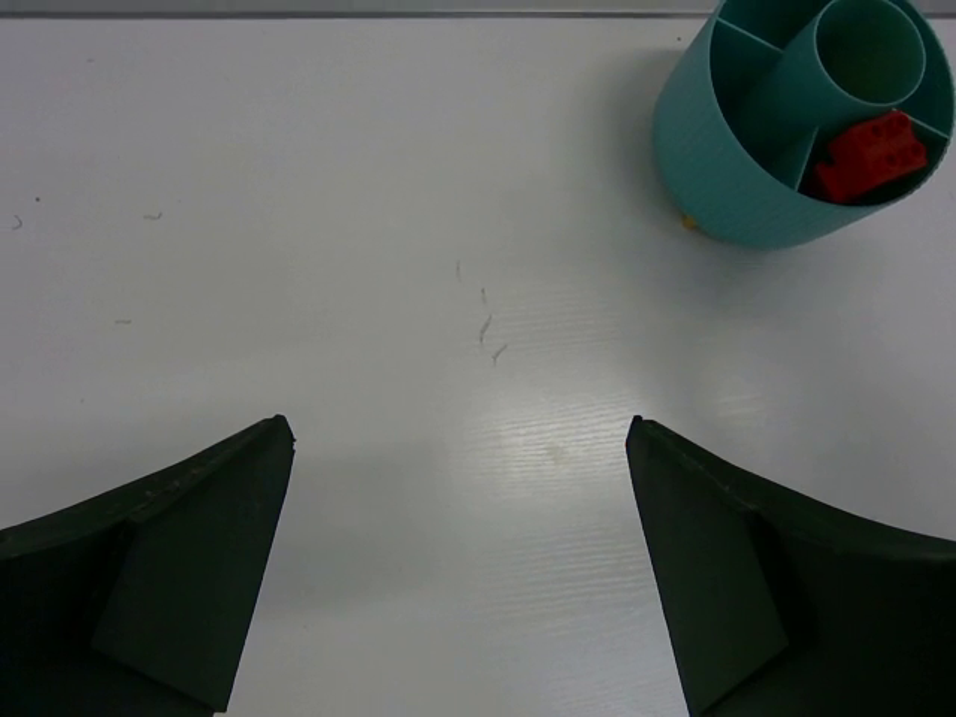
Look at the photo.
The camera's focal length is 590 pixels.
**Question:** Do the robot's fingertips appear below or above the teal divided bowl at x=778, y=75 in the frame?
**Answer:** In the frame, the robot's fingertips are below the teal divided bowl at x=778, y=75.

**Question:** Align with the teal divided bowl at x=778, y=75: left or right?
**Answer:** To line up with the teal divided bowl, the gripper must shift right.

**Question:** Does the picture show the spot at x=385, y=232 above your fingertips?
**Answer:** Yes.

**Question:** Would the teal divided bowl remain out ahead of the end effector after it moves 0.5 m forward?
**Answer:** no

